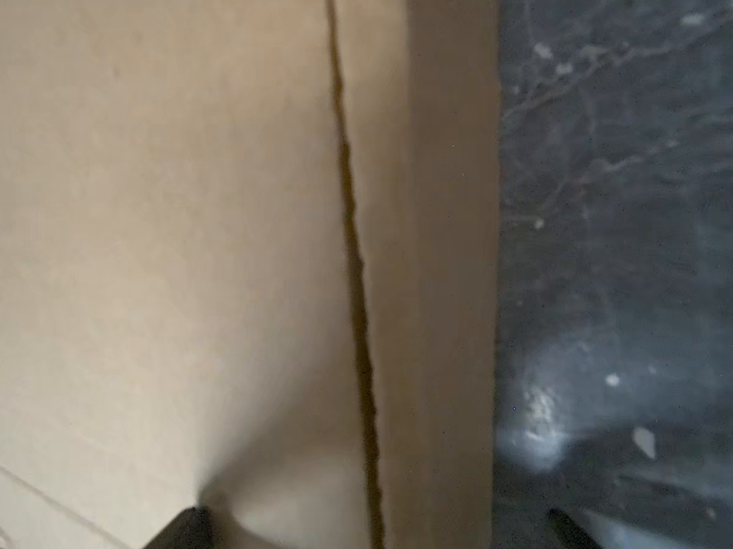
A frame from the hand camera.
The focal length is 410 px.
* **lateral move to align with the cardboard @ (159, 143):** Left: 1.3 inches
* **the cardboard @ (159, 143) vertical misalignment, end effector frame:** Up: 3.1 inches
